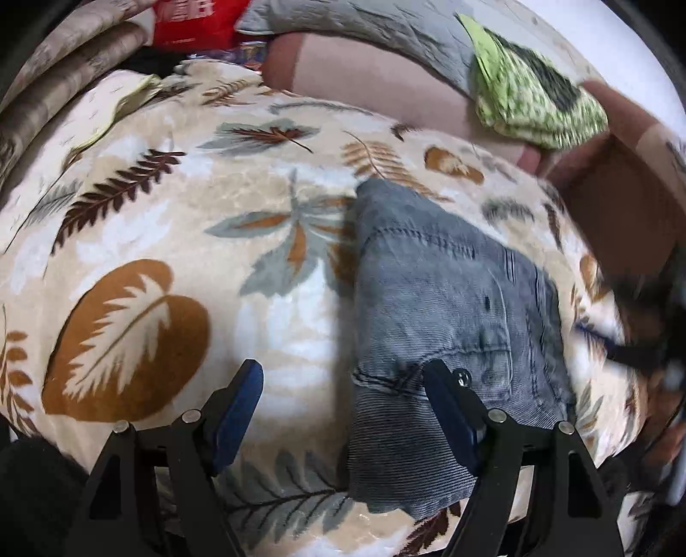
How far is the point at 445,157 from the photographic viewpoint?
0.416 metres

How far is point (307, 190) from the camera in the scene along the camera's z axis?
25.1 cm

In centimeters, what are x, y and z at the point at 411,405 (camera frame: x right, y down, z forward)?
(3.5, 5.5, 12.0)

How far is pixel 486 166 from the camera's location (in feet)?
1.536

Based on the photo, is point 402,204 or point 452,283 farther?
point 402,204

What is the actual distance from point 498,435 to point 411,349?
0.078 m

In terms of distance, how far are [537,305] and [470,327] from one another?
10.7 cm

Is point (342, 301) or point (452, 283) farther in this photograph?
point (342, 301)

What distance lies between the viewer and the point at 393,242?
6.88 inches

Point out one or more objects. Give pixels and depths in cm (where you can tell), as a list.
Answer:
- red bag (188, 16)
- pink cushion (365, 72): 44.7 cm
- grey-blue denim pants (450, 309): 15.5 cm
- brown panel (621, 214)
- green patterned cloth (535, 102)
- grey quilt (365, 30)

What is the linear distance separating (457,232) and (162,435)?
0.228 m

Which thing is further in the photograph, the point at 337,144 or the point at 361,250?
the point at 337,144

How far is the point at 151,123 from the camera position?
0.210m

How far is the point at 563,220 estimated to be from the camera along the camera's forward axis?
1.495ft

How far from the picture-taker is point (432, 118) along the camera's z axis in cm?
51.2

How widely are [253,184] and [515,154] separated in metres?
0.705

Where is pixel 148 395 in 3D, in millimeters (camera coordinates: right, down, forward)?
(-116, 61, 118)

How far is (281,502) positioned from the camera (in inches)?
4.44
